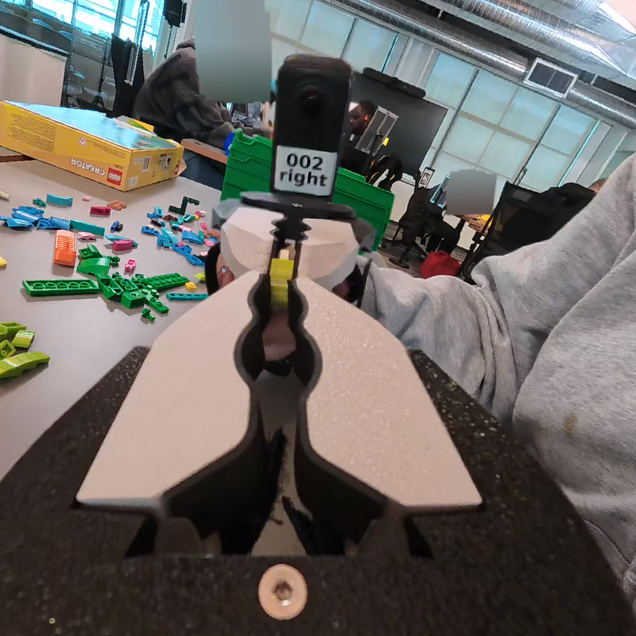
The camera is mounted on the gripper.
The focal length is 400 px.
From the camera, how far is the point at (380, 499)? The point at (380, 499) sits 2.6 inches from the camera.
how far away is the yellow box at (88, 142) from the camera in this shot The depth of the yellow box at (88, 142) is 20.8 inches.
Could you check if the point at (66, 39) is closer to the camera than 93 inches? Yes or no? No.
